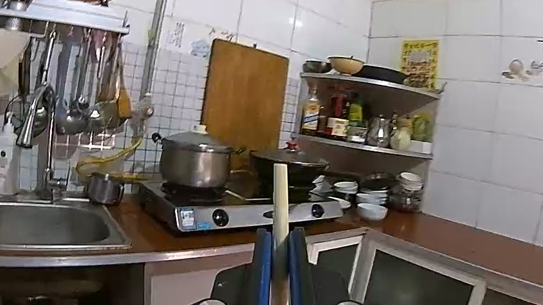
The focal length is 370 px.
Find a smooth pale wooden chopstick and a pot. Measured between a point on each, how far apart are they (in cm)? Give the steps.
Smooth pale wooden chopstick: at (280, 172), depth ≈ 15.6 cm
Pot: at (195, 159), depth ≈ 114.6 cm
Offset across the image ≈ 26.8 cm
Depth offset = 114.6 − 15.6 = 99.0 cm
Distance = √(offset across the image² + depth offset²) = √(26.8² + 99.0²) = 102.6 cm
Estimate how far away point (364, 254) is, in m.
1.445
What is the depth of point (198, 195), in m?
1.181
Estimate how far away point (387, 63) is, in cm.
209.7
